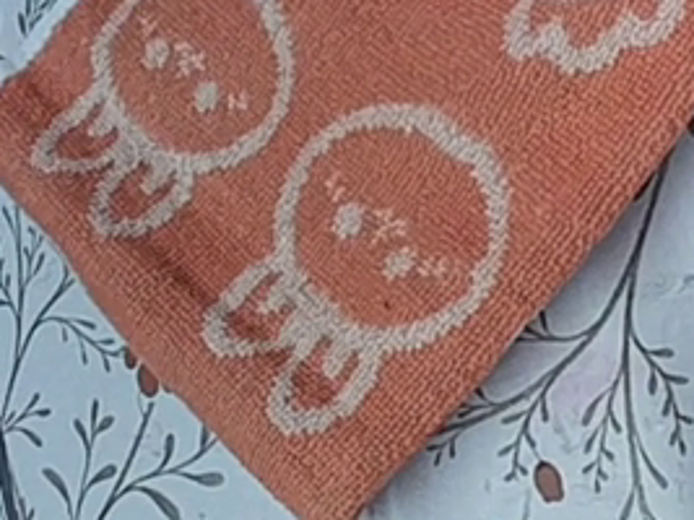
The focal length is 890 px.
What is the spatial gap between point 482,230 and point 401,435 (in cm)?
4.1

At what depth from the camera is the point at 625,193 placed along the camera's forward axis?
0.148 meters

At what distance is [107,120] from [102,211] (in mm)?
21

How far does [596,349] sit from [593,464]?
0.022 metres

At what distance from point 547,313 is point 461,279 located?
20 mm

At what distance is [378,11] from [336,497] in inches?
3.76

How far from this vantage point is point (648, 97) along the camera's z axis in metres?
0.146

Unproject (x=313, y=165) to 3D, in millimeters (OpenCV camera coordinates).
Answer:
(-7, -19, 176)

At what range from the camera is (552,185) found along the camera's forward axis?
0.505 feet

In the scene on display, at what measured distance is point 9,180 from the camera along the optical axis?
20.1 centimetres

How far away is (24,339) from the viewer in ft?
0.734

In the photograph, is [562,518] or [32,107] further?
[32,107]

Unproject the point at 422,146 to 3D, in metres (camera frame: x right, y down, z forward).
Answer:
(0.014, -0.021, 0.165)

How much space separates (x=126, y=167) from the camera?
19.1 centimetres

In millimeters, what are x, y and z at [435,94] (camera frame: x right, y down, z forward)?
(17, -31, 165)

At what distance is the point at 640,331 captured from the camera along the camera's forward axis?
16.0 centimetres

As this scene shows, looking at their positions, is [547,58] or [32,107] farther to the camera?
[32,107]

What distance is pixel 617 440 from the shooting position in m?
0.161

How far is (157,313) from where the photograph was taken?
0.611 feet

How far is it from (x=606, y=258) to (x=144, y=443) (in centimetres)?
11.5

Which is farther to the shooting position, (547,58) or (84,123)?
(84,123)
